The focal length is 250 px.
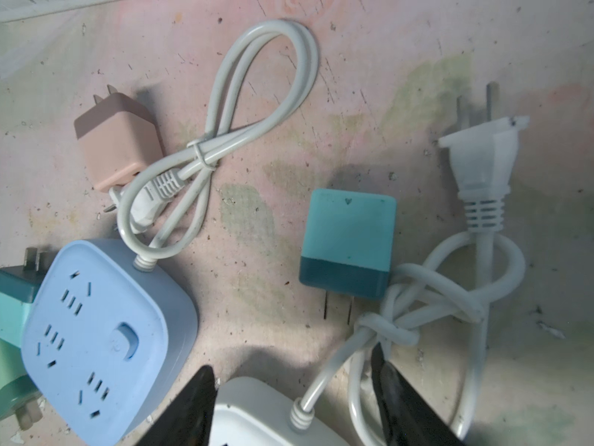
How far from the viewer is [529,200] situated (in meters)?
0.12

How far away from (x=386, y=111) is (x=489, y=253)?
83 mm

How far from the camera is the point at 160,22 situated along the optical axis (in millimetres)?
180

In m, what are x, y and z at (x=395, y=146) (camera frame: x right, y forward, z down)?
(0.053, 0.138, -0.038)

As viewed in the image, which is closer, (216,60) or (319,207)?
(319,207)

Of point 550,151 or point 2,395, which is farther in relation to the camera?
point 2,395

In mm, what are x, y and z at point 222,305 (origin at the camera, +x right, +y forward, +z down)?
(-48, 159, 50)

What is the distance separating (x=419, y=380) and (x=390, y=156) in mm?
111

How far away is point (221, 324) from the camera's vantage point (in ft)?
0.52

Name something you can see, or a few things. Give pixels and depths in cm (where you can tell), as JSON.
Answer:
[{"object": "seventh plug", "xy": [349, 239], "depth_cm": 11.6}, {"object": "coiled cord", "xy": [258, 97]}]

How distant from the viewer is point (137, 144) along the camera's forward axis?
0.15 m

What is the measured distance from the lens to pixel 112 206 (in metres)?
0.18

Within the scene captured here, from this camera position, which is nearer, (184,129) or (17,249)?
(184,129)

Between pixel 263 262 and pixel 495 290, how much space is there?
0.12 m

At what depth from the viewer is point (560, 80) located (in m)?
0.12

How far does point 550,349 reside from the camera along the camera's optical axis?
0.389 feet

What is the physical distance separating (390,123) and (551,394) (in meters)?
0.14

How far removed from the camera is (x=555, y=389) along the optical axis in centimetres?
11.7
